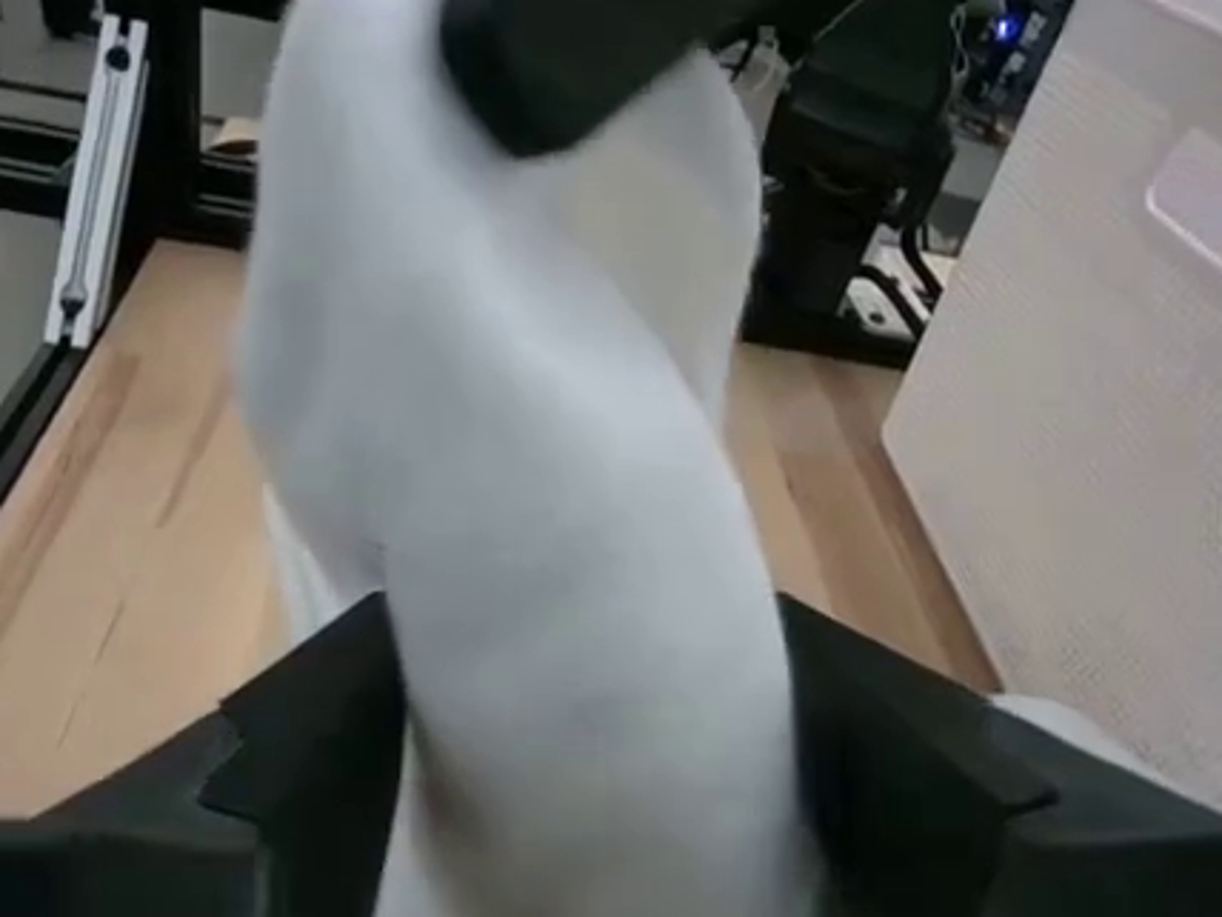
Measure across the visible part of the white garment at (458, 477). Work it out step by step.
True span ≈ 4.2 cm
Opposite edges: (275, 492), (725, 456)
Apparent span = sqrt((725 - 275)^2 + (492 - 456)^2) = 451 px
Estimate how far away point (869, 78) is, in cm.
44.0
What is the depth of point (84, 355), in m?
0.401
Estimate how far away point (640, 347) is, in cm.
7.3
